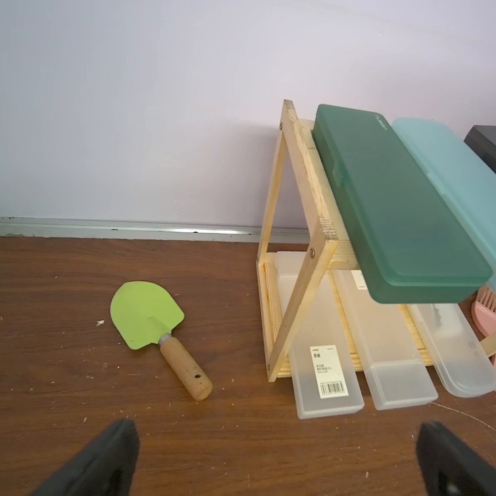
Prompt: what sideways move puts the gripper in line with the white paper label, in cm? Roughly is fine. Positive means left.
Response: -6

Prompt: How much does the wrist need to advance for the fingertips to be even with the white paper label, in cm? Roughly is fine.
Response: 16

